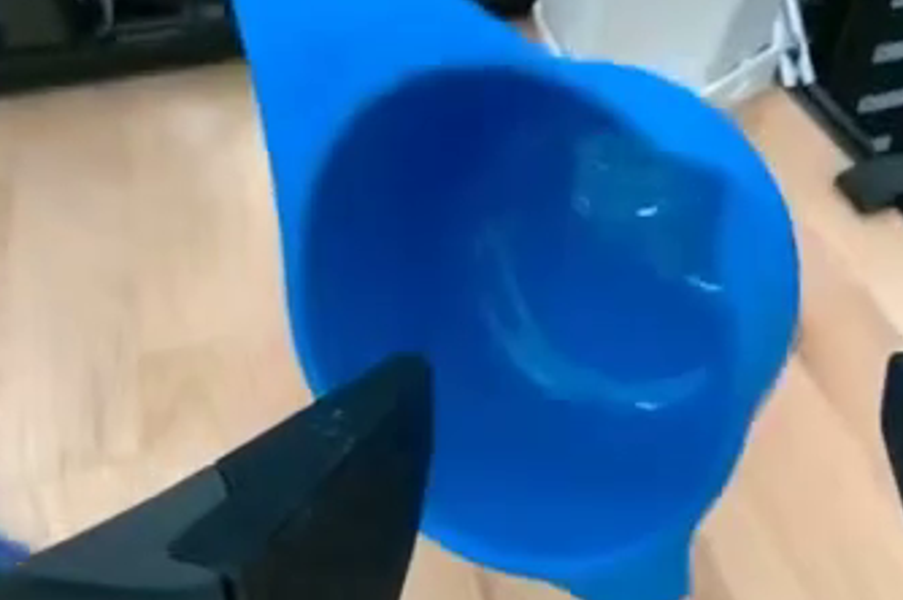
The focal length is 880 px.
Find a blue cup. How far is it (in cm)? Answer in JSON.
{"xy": [536, 225], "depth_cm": 15.2}
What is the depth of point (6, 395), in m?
0.305
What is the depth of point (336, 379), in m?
0.140
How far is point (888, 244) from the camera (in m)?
0.385
